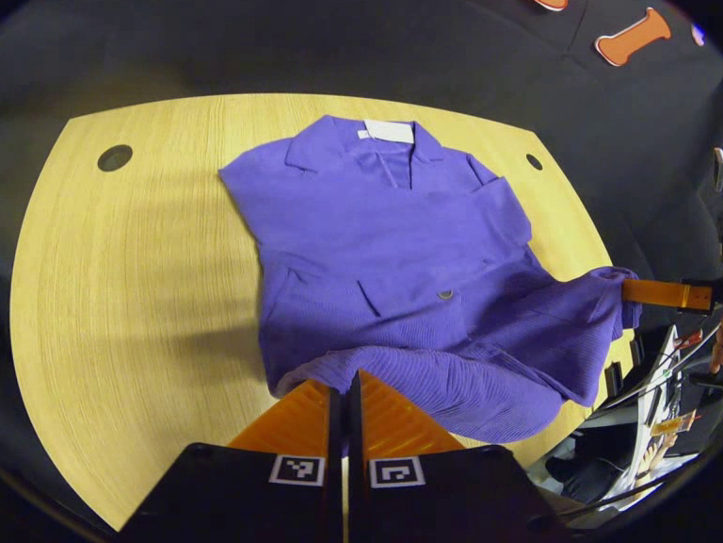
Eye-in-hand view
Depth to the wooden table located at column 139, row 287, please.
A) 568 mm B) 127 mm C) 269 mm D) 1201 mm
C
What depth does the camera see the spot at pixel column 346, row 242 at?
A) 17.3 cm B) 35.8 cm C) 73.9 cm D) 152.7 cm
B
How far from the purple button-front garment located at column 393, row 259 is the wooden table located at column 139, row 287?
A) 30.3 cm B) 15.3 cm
A
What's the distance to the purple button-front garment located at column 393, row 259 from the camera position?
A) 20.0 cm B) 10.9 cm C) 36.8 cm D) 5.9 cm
C
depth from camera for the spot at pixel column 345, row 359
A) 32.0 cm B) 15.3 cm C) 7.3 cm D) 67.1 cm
B
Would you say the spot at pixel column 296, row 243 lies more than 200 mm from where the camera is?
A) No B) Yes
B
